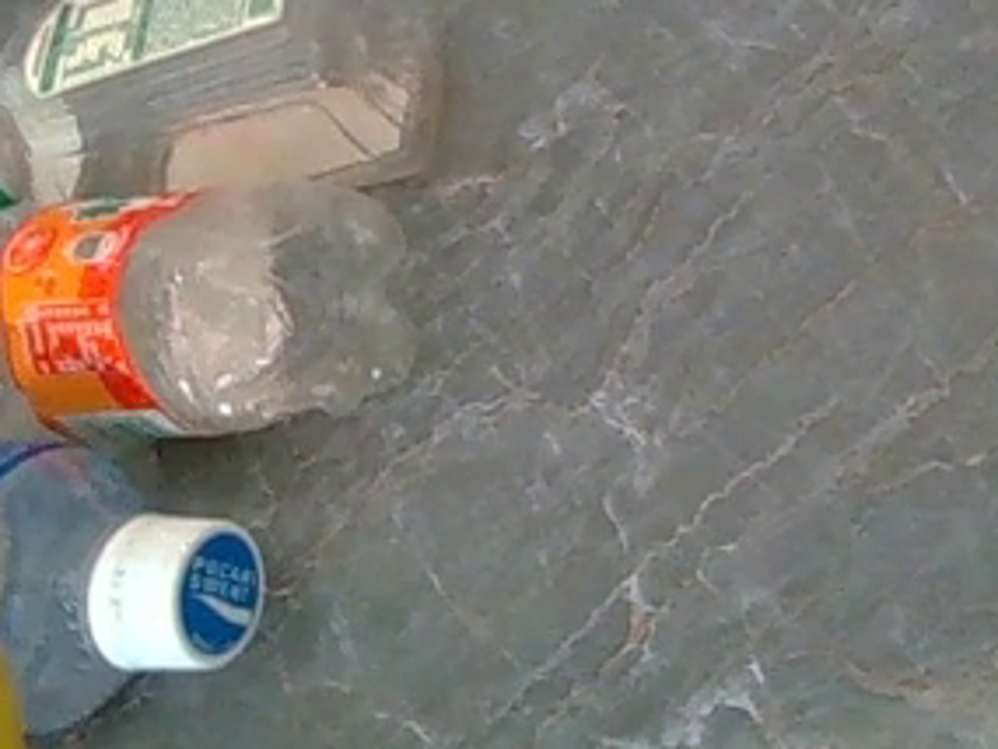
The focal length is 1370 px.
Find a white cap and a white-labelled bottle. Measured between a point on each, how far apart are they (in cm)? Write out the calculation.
White cap: pixel (176, 586), depth ≈ 27.0 cm
White-labelled bottle: pixel (271, 54), depth ≈ 32.3 cm
Offset across the image ≈ 11.0 cm
Depth offset = 32.3 − 27.0 = 5.3 cm
Total distance = √(offset across the image² + depth offset²) = √(11.0² + 5.3²) = 12.2 cm
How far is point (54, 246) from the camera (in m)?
0.31
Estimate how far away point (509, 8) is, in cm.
38.5
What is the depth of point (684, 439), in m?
0.30
